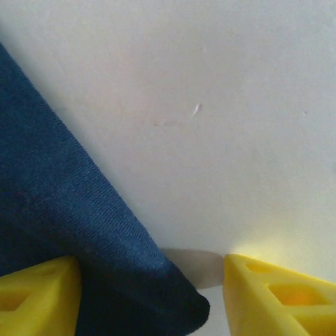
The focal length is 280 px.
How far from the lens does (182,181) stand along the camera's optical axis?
0.082 metres

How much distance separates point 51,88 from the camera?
73 mm

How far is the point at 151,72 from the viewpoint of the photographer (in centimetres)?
7.2

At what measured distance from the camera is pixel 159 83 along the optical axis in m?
0.073

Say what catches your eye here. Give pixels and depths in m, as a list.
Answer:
- navy t-shirt (6, 175): 0.072 m

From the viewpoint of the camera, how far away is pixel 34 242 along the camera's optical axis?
84mm

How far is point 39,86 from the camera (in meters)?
0.073

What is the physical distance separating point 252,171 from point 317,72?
30mm

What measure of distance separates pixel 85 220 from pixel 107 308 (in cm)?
3.7

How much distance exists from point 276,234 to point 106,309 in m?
0.062

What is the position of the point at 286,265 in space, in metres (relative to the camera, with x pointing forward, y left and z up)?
(0.090, -0.038, -0.031)

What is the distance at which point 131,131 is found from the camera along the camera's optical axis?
0.077 meters

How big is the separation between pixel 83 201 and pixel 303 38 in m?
0.071

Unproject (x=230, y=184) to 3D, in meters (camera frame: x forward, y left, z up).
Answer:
(0.082, -0.018, -0.005)

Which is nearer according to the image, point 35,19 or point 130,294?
point 35,19

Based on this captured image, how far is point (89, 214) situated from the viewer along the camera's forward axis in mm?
78

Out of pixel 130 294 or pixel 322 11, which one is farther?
pixel 130 294
